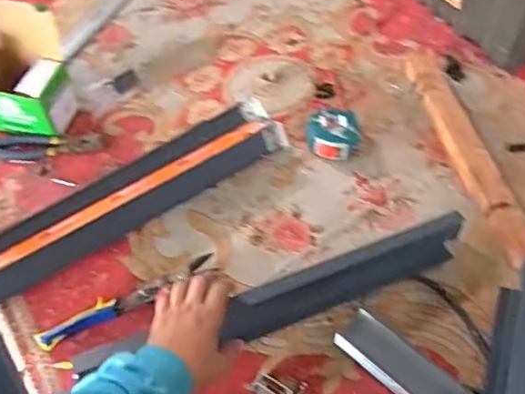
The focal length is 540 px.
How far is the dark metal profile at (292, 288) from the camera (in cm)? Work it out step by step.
Opposite edges: (76, 376), (460, 229)
Actual span: about 52.3 cm
Span in the image = sqrt((460 - 76)^2 + (376 - 229)^2) = 411 px
Distance from the camera = focal length * actual span / span in the image = 540 * 52.3 / 411 = 68.7 cm
